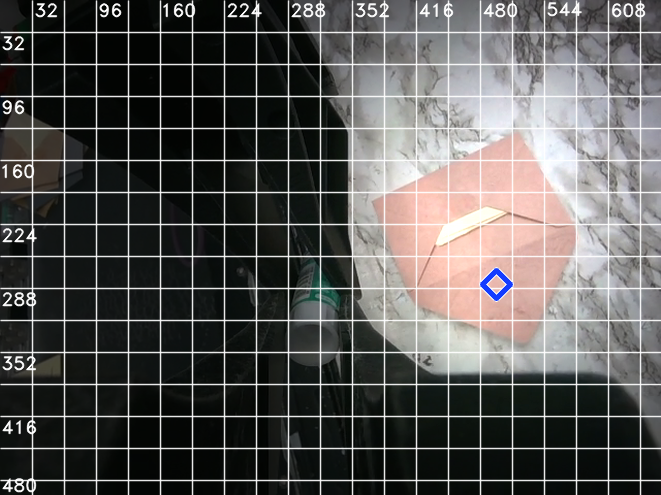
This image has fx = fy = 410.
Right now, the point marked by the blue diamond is 27.3 cm from the gripper tips.
